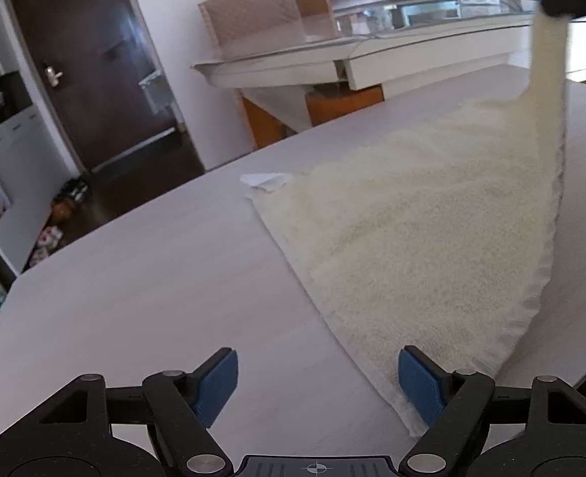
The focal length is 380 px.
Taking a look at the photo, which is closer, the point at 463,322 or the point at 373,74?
the point at 463,322

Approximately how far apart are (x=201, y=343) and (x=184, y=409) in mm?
136

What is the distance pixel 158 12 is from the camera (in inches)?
58.15

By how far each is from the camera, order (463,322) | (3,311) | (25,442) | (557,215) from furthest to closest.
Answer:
(3,311) > (557,215) > (463,322) > (25,442)

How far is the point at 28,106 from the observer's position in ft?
8.165

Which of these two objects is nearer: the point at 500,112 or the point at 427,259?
the point at 427,259

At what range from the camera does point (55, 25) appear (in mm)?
2353

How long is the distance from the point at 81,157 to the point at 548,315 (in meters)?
3.636

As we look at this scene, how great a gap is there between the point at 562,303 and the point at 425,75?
0.405m

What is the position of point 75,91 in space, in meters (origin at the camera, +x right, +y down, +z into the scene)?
(-1.912, -1.310, 2.718)

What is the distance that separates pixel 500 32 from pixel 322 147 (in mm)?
361

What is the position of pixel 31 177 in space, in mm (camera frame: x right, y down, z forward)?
(-1870, -463, 2186)

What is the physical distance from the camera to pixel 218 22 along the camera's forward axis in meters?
1.433

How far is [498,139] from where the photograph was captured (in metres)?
0.303

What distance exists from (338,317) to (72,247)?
353mm

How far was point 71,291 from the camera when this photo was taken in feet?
1.031

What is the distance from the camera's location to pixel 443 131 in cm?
34.3

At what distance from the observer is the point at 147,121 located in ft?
10.063

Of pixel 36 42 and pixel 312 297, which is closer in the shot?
pixel 312 297

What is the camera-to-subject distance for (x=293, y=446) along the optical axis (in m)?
0.145

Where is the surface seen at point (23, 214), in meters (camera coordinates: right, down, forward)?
(-1.737, -0.188, 1.955)

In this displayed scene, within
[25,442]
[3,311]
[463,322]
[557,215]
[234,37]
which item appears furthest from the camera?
[234,37]

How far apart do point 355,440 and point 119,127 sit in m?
3.453
